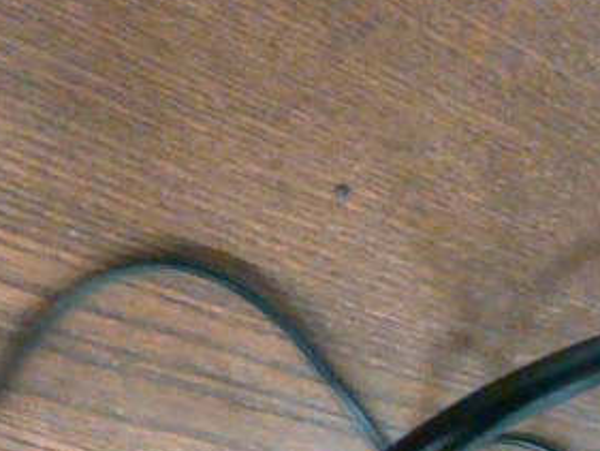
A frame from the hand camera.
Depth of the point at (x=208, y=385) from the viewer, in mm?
153 millimeters

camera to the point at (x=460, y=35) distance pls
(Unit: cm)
16.3 centimeters

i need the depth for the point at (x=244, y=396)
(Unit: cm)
15.6 centimeters

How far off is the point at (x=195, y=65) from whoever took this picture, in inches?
5.9 inches

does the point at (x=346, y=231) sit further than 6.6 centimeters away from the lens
yes

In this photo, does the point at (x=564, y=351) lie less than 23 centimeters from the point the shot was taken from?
yes

